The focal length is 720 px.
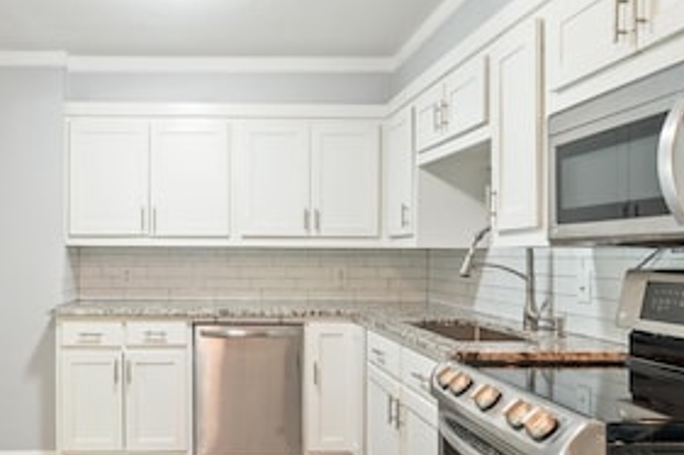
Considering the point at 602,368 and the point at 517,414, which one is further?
the point at 602,368

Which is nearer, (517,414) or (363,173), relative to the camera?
(517,414)

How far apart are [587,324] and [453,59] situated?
1225mm

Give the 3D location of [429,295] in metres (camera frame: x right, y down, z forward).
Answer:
(0.52, 0.44, 4.77)

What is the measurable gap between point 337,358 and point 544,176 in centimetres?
200

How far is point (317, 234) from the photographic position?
444 centimetres

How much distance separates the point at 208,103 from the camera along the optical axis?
4.40 metres

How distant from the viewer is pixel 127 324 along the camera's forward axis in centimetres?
395

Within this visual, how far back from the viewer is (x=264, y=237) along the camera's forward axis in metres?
4.39

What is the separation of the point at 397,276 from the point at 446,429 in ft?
8.64

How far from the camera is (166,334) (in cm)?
399

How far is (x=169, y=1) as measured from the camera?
340 centimetres

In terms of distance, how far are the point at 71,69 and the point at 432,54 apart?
7.01 ft

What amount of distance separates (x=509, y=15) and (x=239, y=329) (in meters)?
2.23

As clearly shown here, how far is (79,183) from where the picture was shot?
4163mm

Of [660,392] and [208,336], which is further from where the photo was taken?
[208,336]

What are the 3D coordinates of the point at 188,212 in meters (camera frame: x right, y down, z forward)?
(-0.95, -0.09, 4.30)

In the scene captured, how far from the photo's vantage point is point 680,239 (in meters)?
1.75

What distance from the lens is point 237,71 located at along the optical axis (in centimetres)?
449

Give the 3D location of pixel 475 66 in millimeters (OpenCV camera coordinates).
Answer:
(492, -623, 3003)

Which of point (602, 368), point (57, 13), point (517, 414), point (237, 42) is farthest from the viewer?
point (237, 42)

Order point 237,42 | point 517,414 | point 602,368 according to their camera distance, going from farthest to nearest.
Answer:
1. point 237,42
2. point 602,368
3. point 517,414

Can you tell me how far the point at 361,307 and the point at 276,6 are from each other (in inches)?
74.5
